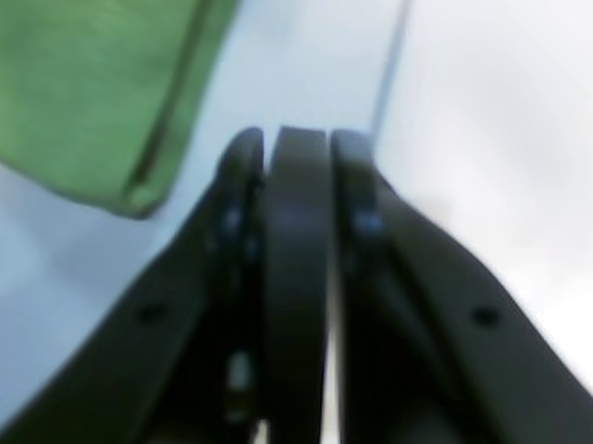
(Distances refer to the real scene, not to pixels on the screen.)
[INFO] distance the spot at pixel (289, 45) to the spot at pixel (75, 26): 4 cm
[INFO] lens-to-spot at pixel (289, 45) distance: 15 cm
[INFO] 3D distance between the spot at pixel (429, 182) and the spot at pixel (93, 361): 9 cm
